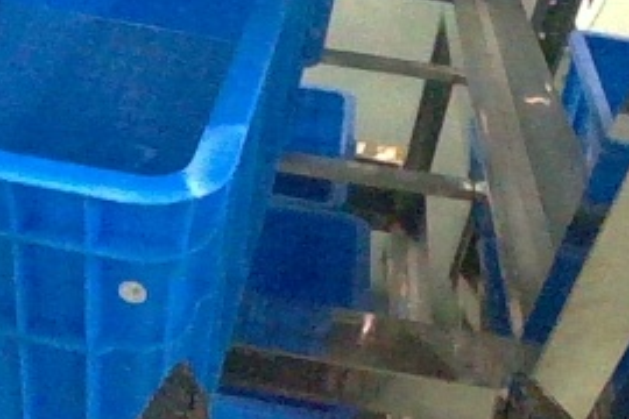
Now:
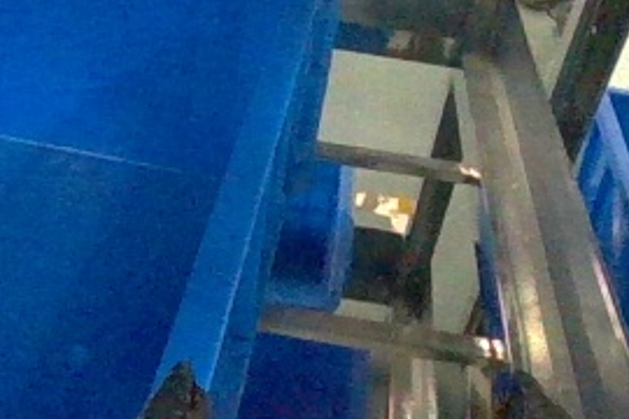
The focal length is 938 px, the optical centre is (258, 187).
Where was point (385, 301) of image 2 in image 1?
[383, 225]
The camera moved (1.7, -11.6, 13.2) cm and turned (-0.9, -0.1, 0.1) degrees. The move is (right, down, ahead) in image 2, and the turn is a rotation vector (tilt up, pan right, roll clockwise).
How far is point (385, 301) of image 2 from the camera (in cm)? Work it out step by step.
Same point in image 1: (383, 225)
Lens distortion: small
With the camera's turn undone = (383, 225) rotated by (0.9, 0.1, -0.1) degrees = (385, 210)
Parallax in y = 210 − 301 = -91 px
Pixels from centre = 210 − 187 = 23 px
Depth = (focal length × move down − pixels from centre × move ahead) / parallax = (938 × (-11.6) − 23 × 13.2) / (-91) = (-10880.8 − 303.6) / (-91) = -11184.4 / (-91) = 122.9 cm
